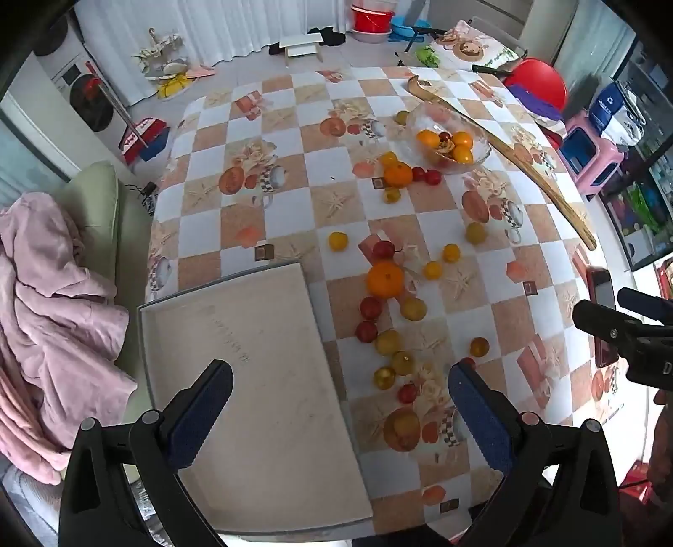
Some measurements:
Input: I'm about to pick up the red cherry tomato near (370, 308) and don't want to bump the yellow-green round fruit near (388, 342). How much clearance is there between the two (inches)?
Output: 0.6 in
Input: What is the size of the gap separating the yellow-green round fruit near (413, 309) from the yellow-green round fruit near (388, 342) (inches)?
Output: 0.7 in
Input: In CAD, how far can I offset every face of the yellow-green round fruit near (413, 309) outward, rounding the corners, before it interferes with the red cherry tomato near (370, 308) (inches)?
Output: 0.8 in
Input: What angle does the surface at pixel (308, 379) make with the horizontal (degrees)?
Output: 2 deg
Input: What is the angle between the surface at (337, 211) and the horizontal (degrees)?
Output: 0 deg
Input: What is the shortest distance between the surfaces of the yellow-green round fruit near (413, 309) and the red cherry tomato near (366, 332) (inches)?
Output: 1.2 in
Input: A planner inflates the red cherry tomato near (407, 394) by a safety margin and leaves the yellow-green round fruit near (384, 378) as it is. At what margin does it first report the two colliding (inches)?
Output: 0.6 in
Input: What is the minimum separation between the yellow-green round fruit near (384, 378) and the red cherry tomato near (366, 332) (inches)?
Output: 1.1 in
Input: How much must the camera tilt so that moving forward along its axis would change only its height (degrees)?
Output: 18 deg
